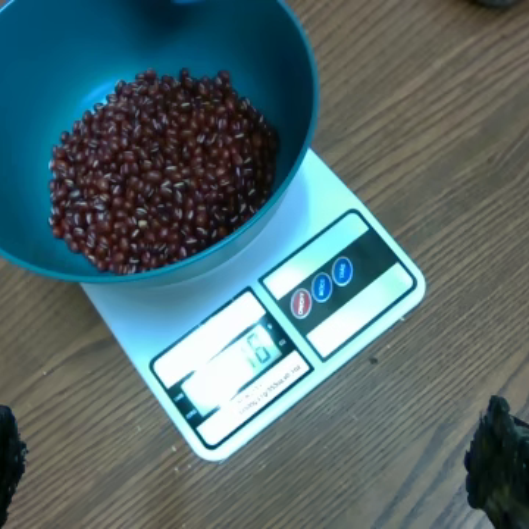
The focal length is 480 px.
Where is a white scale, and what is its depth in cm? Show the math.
Location: (234, 337)
Endpoints: (144, 379), (374, 219)
Size in the image = √((374 - 144)² + (379 - 219)²) = 280 px
Real size ≈ 15.1 cm
Distance from the camera = focal length · real size / size in the image = 480 · 15.1 / 280 = 25.9 cm
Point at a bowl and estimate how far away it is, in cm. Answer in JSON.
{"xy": [49, 56], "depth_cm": 25.0}
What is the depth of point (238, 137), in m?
0.25
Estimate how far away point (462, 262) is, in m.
0.28
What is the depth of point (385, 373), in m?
0.26
